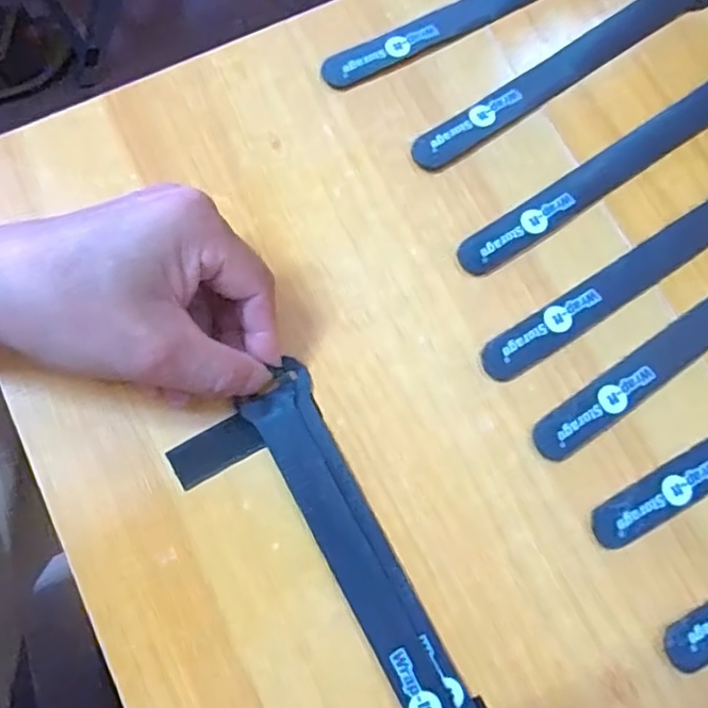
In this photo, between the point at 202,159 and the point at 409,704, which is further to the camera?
the point at 202,159

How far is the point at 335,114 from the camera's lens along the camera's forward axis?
338 millimetres

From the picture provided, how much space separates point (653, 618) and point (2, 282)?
11.70 inches

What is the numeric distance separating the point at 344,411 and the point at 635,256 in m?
0.163

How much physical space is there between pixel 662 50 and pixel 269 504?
0.311 metres

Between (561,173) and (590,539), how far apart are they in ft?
0.579

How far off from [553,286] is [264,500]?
0.557 ft

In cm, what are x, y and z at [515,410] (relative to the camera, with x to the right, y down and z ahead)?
(7.4, 2.6, 31.3)

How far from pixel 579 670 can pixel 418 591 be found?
0.243 feet

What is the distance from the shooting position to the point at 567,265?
1.079 feet

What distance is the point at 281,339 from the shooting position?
0.310 m

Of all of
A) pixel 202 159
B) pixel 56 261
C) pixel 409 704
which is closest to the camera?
pixel 56 261

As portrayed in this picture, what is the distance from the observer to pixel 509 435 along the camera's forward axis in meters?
0.311

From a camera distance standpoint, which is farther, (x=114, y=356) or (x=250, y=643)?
(x=250, y=643)

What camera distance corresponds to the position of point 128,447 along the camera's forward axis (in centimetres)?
29.6

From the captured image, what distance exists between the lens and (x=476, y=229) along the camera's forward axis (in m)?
0.328

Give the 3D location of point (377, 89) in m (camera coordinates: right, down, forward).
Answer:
(0.012, -0.138, 0.342)

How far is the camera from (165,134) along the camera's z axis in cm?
32.7

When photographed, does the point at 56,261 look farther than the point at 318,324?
No

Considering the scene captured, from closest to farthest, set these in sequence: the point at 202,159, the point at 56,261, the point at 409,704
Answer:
1. the point at 56,261
2. the point at 409,704
3. the point at 202,159

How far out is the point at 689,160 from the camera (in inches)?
13.63

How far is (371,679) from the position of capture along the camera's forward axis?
28.5 cm

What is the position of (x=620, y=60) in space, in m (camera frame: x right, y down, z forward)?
(0.141, -0.157, 0.355)
